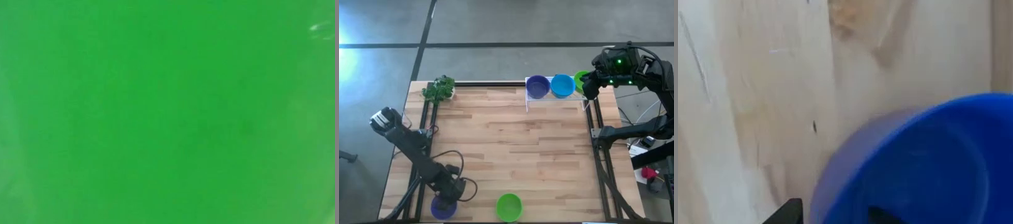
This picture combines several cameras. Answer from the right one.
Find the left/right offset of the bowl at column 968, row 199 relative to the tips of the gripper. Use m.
0.069 m right.
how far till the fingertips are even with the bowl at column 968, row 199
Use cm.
Around 5.0 cm.
